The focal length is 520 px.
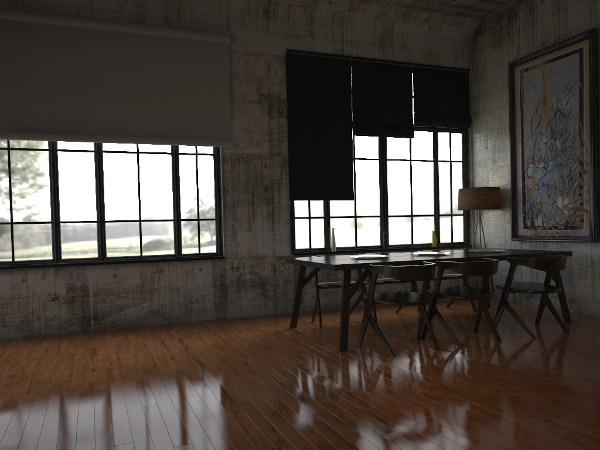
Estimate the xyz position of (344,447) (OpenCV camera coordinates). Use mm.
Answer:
(287, 1336, 3364)

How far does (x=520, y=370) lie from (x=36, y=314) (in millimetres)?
6286

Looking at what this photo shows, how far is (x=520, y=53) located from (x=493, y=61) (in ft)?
2.11

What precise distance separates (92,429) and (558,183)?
7505mm

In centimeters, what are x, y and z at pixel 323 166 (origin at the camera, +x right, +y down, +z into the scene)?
(40, -130, 895)

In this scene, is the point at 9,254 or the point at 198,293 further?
the point at 198,293

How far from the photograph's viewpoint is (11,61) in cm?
712

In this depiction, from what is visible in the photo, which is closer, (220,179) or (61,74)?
(61,74)

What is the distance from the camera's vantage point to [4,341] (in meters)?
6.97

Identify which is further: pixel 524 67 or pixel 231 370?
pixel 524 67

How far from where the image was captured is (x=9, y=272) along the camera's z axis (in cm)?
718

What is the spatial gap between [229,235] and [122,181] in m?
1.82

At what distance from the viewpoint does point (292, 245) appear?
347 inches

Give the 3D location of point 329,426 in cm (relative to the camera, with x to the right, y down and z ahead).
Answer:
(21, 133, 374)

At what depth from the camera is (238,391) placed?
4.58m

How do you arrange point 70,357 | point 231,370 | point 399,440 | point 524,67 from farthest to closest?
point 524,67 > point 70,357 > point 231,370 > point 399,440

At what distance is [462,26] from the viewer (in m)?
9.81

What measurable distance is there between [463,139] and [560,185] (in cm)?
242

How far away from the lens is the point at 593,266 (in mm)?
7766

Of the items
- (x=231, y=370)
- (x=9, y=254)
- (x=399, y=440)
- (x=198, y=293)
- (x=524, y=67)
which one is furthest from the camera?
(x=524, y=67)

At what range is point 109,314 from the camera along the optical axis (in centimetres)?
768

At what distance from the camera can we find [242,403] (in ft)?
14.0

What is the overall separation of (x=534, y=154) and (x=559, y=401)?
5.60m
